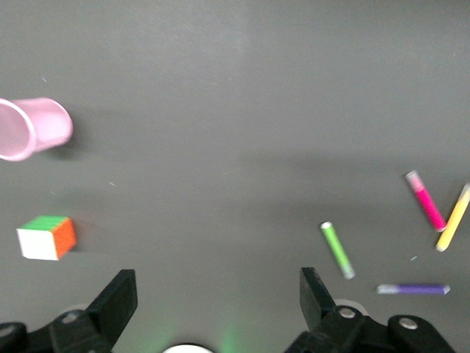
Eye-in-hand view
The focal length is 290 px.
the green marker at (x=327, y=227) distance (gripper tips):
41 cm
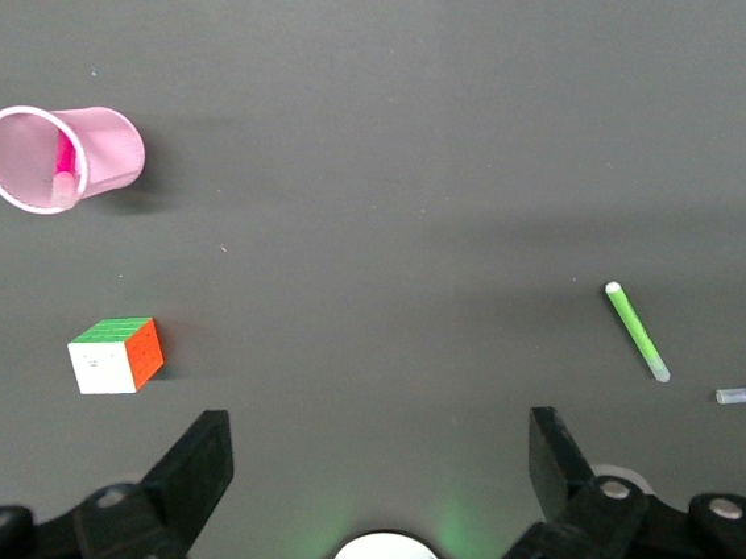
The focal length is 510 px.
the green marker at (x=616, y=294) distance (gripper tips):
43 cm
